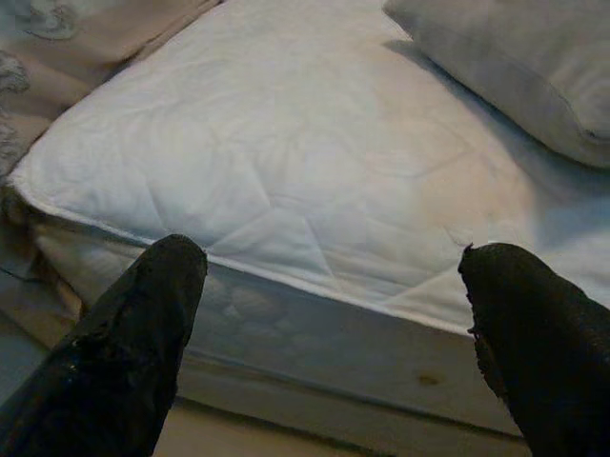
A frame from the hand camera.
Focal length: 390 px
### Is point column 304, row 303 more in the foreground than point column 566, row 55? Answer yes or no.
No.

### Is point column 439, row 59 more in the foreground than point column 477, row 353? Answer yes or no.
No.

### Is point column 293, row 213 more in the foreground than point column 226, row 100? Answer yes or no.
Yes.

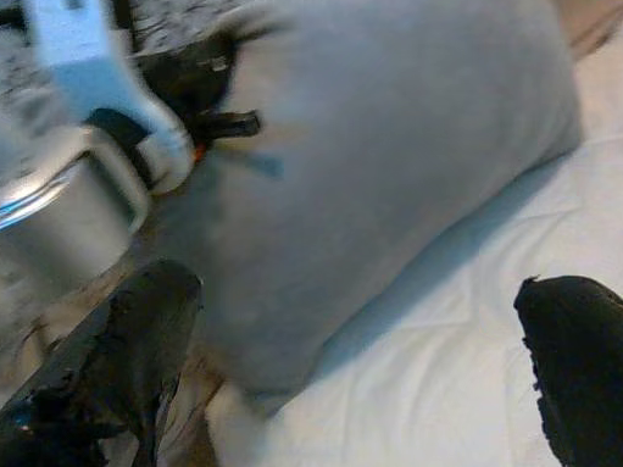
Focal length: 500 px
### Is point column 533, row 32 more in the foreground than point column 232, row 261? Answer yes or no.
No.

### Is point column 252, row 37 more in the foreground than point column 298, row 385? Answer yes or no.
Yes.

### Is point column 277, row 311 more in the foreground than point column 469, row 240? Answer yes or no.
Yes.

